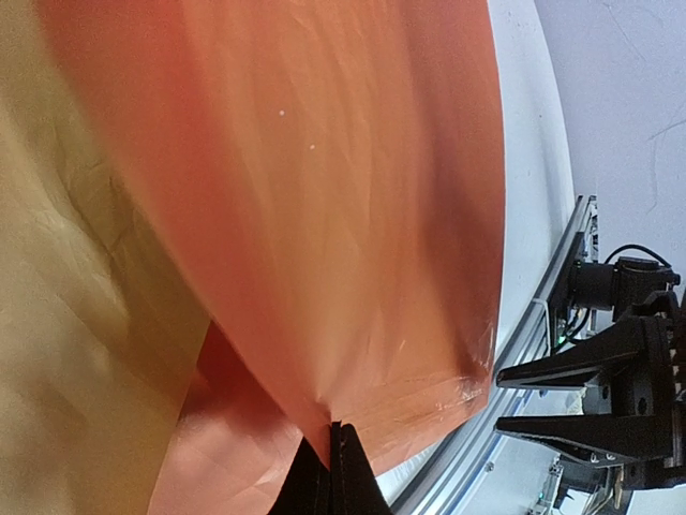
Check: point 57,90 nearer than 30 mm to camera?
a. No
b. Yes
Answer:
a
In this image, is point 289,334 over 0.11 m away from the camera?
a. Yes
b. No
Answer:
a
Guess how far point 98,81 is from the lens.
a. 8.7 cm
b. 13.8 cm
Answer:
a
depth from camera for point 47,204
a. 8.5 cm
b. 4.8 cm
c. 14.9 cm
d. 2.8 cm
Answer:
a
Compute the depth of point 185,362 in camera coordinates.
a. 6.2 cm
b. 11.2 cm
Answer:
b
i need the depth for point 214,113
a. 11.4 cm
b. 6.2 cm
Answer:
a
